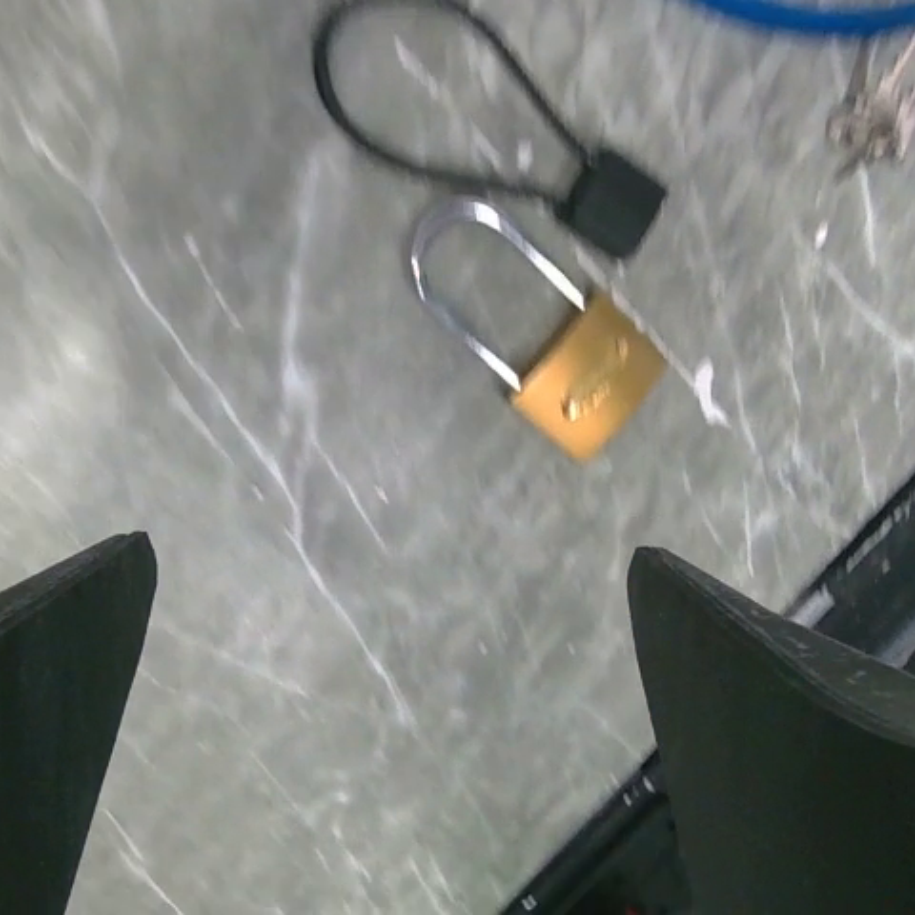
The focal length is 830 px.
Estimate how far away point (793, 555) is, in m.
0.405
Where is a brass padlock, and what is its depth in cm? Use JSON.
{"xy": [591, 376], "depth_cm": 33.0}
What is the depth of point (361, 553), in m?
0.343
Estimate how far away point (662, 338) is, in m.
0.351
